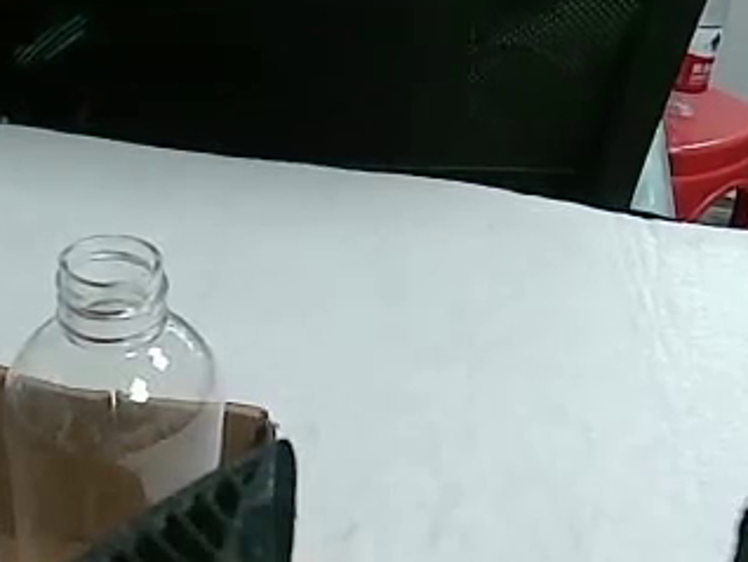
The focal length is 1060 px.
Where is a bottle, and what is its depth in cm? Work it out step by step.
Position in the image: (114, 391)
Edge pixels: (6, 418), (218, 393)
Apparent span = √((218 - 6)² + (418 - 393)²) = 213 px
Real span ≈ 3.9 cm
Distance = focal length × real span / apparent span = 1060 × 3.9 / 213 = 19.4 cm
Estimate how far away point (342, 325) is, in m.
0.373
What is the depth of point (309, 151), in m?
0.637
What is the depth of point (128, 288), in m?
0.184
